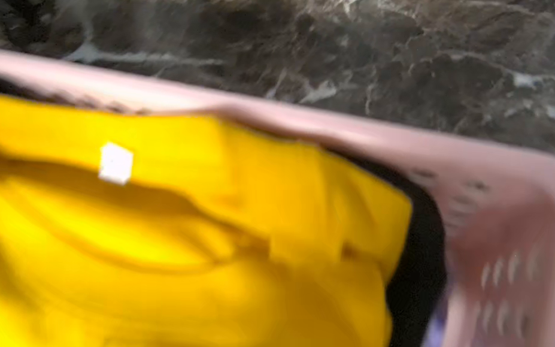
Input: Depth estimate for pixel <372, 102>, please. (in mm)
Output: 216 mm
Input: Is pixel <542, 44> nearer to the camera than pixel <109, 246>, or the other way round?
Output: Pixel <109, 246>
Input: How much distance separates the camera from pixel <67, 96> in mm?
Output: 171 mm
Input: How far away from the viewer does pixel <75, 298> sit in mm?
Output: 139 mm
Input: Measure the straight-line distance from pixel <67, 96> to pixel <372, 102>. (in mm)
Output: 145 mm
